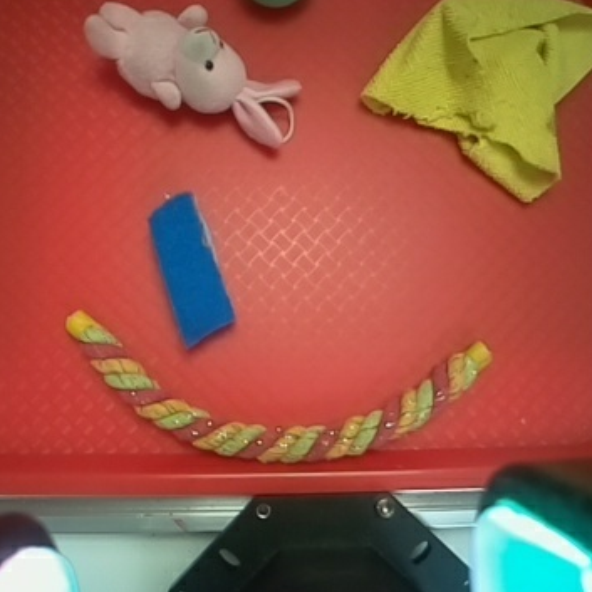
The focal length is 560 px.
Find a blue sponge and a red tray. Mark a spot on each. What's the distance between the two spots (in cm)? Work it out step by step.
Blue sponge: at (190, 269), depth: about 28.0 cm
Red tray: at (441, 275), depth: about 29.4 cm
Offset across the image: about 13.1 cm
Depth offset = 29.4 - 28.0 = 1.4 cm
Distance = sqrt(offset across the image^2 + depth offset^2) = sqrt(13.1^2 + 1.4^2) = 13.2 cm
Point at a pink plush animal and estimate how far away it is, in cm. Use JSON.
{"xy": [190, 61], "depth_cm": 26.6}
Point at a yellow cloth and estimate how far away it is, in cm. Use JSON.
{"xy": [490, 67], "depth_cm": 28.5}
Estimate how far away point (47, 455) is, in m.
0.282
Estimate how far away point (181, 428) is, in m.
0.279
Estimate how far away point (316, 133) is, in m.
0.296
